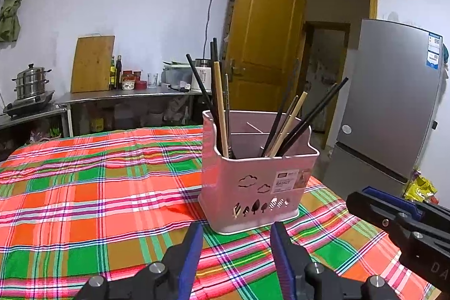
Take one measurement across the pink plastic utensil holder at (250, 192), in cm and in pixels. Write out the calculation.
Physical size ≈ 17.3 cm
Opposite edges: (256, 228), (262, 112)
Apparent size = √((262 − 256)² + (228 − 112)²) = 116 px
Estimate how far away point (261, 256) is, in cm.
24.3
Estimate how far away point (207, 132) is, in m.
0.253
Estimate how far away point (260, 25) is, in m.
1.415
